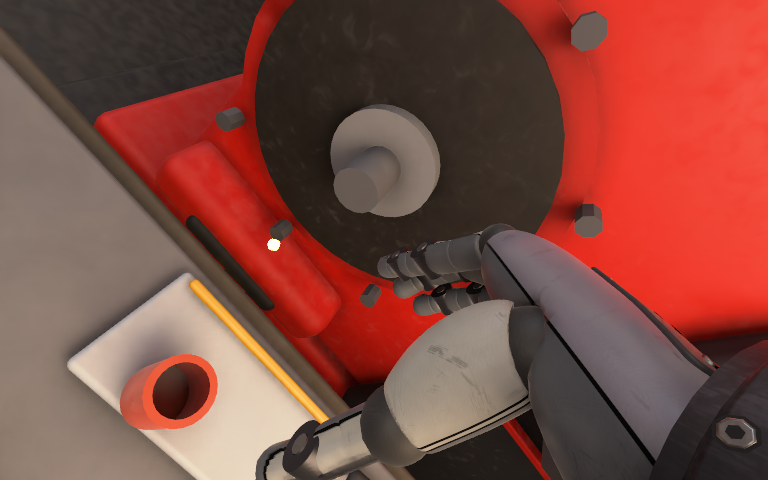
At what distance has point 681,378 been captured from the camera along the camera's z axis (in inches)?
2.15

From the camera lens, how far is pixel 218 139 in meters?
0.796

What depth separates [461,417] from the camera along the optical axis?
0.249ft

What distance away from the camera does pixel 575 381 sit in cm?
6.1

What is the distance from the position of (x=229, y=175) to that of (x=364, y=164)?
17.64 inches

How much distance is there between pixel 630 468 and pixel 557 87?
498mm

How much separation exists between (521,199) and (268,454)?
1.653 ft

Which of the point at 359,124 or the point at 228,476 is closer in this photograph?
the point at 228,476

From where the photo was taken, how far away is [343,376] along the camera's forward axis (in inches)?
45.46

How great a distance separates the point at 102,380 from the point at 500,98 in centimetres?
51.2

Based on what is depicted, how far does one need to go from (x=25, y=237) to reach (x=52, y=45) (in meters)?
1.317

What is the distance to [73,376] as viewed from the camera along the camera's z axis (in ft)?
0.946

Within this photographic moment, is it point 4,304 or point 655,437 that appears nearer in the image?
point 655,437

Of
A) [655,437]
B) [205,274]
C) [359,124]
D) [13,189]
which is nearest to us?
[655,437]

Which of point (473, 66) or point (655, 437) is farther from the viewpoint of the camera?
point (473, 66)

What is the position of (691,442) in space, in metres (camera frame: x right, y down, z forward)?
(0.036, 0.024, 0.043)

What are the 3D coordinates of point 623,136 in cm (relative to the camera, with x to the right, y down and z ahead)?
(32.4, -14.0, 49.0)

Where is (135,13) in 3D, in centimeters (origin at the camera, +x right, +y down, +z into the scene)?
(-96.9, -88.3, 141.3)

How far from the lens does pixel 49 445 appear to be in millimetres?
266

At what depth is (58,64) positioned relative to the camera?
115.7 centimetres

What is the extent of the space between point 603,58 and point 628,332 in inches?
20.30

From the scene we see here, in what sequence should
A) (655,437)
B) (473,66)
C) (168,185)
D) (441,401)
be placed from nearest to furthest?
(655,437), (441,401), (473,66), (168,185)

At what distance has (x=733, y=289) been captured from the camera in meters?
0.540
